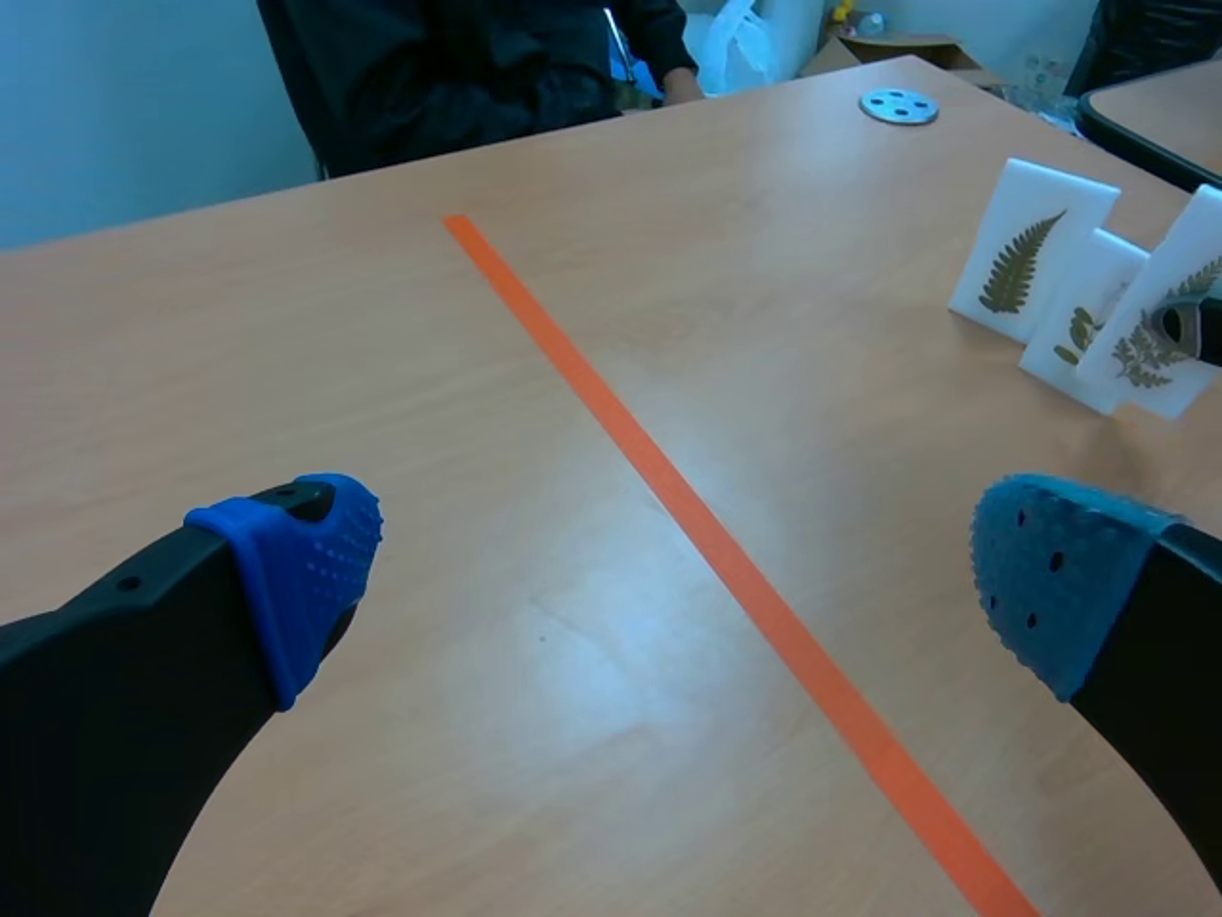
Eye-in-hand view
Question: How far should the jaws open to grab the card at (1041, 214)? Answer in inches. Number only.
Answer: 2.3

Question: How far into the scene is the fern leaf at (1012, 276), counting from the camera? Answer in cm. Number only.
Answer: 48.0

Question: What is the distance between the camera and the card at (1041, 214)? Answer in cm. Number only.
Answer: 45.1

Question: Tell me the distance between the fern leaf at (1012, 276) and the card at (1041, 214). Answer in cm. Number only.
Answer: 4.2

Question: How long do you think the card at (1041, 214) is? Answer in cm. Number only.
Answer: 10.1

